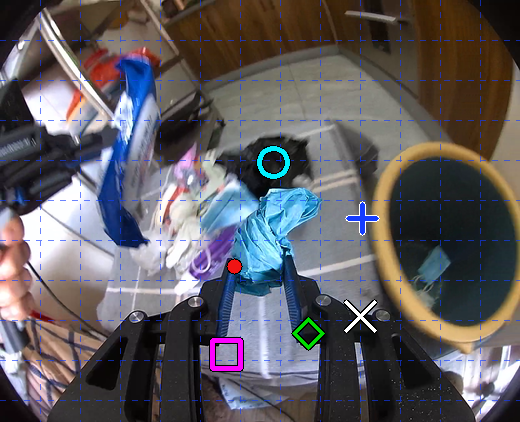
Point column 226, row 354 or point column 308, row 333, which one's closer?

point column 308, row 333

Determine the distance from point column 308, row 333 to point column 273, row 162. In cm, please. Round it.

21 cm

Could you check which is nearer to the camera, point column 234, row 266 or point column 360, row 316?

point column 360, row 316

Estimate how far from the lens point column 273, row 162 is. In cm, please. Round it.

24 cm

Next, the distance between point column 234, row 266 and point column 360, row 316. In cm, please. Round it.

8 cm

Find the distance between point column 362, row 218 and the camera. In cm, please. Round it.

22 cm

